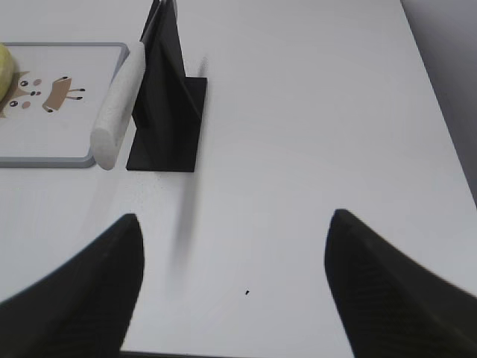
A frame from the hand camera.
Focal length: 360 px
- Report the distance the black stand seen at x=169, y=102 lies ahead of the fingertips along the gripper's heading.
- 0.308 m.
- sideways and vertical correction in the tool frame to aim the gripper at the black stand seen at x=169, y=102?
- Left 0.070 m, down 0.033 m.
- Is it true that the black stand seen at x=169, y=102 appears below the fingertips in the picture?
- No.
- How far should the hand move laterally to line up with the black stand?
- Left 0.070 m.
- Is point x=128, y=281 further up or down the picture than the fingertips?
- Down.
